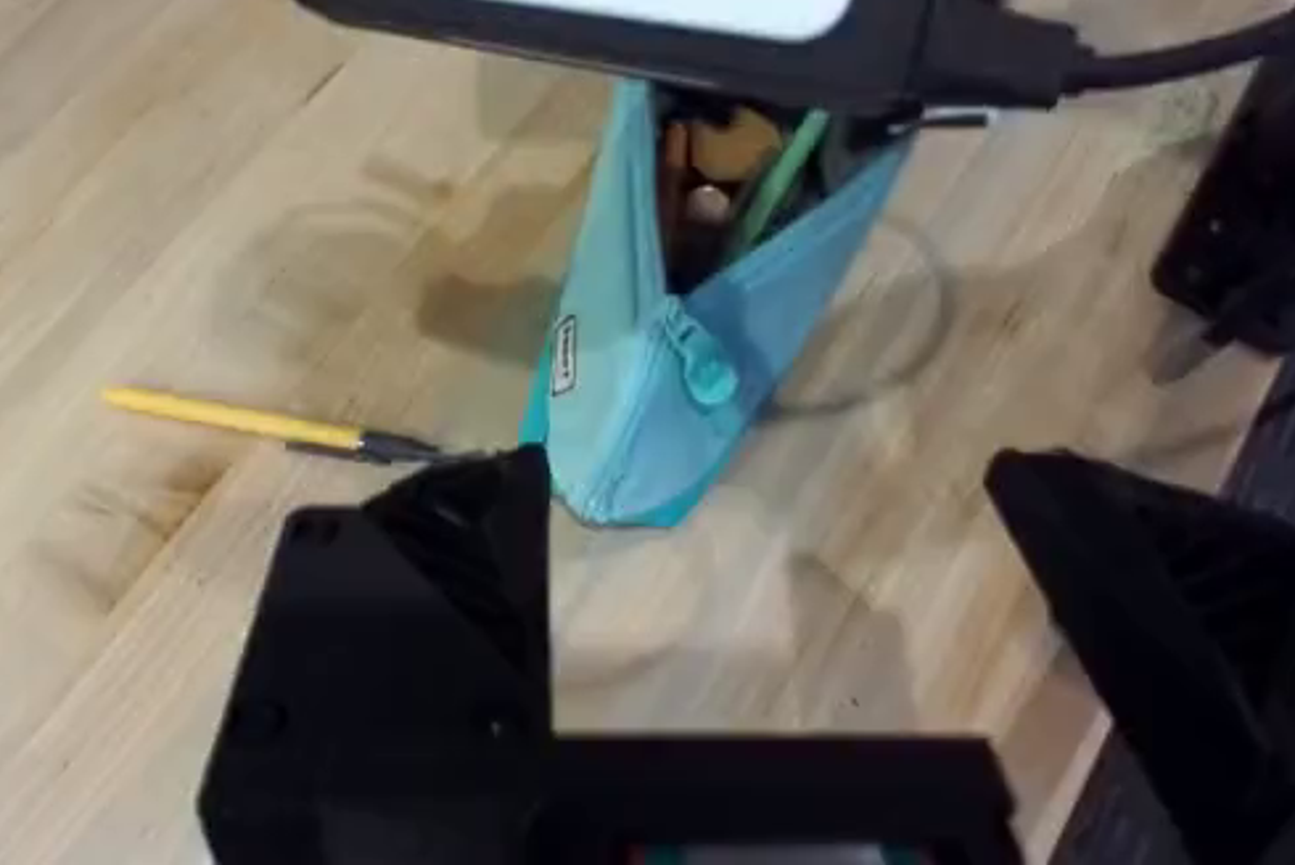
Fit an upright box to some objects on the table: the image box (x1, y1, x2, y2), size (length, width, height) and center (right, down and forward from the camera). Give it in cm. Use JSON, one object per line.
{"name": "light blue pencil case", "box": [521, 82, 906, 526], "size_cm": [15.8, 10.9, 10.0], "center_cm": [1.7, -3.7, 38.4]}

